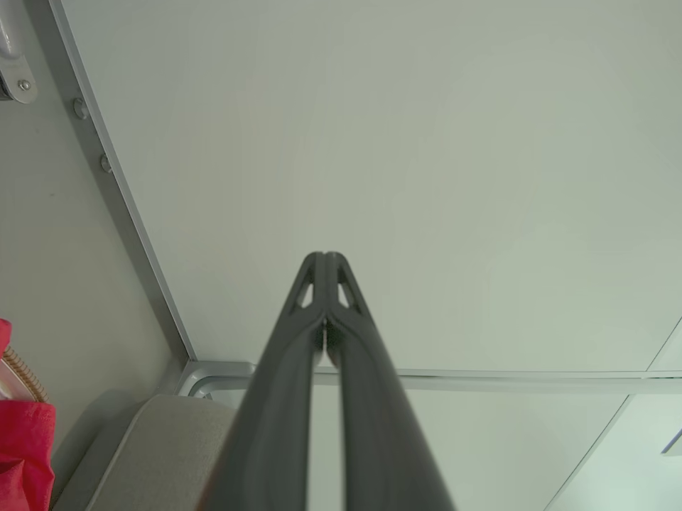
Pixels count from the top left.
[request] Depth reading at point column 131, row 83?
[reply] 0.514 m
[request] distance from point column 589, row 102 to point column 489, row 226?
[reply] 0.232 m
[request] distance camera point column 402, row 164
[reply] 0.581 m
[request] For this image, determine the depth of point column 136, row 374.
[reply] 0.767 m
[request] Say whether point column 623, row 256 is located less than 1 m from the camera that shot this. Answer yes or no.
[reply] yes
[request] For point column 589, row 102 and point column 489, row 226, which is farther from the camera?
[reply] point column 489, row 226
